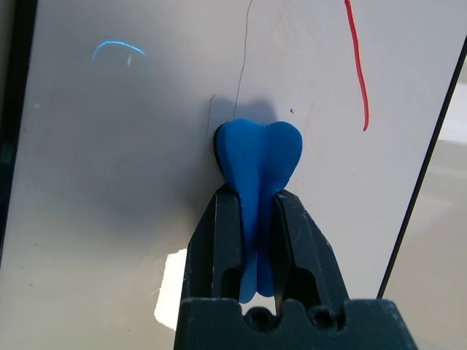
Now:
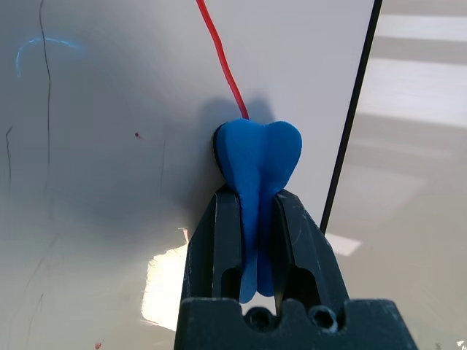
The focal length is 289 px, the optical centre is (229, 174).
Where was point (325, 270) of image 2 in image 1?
on the gripper
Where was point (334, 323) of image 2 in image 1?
on the gripper
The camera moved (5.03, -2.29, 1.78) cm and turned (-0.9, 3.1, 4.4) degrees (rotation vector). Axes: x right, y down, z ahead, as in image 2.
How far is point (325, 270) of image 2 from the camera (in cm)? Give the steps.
In image 1: it moves with the camera, so can't triangulate
Estimated depth ≈ 8.0 cm
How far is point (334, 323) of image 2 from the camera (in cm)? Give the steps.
In image 1: it moves with the camera, so can't triangulate
Estimated depth ≈ 6.4 cm
